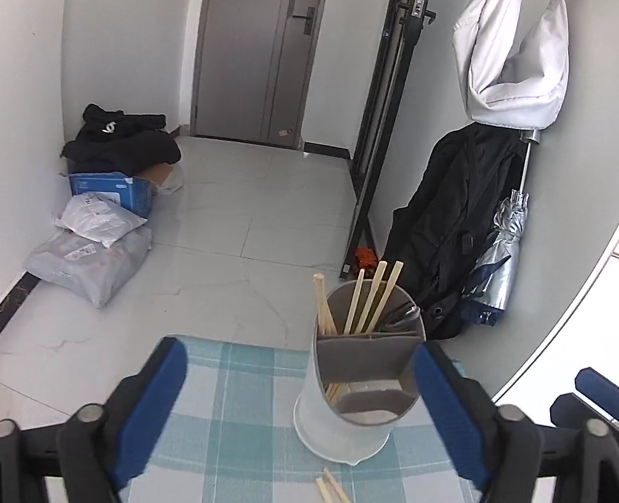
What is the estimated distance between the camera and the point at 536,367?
0.438 meters

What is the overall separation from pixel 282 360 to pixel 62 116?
1170 millimetres

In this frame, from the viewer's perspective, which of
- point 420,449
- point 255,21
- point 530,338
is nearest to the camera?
point 420,449

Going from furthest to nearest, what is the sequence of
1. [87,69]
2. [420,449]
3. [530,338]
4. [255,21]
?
[255,21], [87,69], [530,338], [420,449]

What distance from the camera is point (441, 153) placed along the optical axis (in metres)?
0.609

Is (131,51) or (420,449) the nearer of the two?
(420,449)

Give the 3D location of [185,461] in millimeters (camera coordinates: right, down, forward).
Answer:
(-129, 220, 286)

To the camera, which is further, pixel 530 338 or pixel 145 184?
pixel 145 184

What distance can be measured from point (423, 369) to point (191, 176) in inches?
75.07

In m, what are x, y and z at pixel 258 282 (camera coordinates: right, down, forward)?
(-0.181, 0.112, 1.186)

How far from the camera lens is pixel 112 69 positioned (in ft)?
3.927

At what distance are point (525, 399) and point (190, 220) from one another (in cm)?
139.1

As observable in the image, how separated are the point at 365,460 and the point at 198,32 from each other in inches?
99.95

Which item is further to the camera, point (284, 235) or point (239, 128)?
point (239, 128)

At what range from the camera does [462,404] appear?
0.249ft

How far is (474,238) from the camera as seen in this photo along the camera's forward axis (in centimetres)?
50.8

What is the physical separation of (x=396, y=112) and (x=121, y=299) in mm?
1034

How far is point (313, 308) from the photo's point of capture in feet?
3.727

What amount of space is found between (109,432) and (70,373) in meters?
0.929

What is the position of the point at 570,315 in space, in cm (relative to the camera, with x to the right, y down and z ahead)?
(37.4, 8.8, 36.9)

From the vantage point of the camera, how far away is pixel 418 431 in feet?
1.208

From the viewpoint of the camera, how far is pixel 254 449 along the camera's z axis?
319 millimetres

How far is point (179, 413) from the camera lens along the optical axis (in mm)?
333
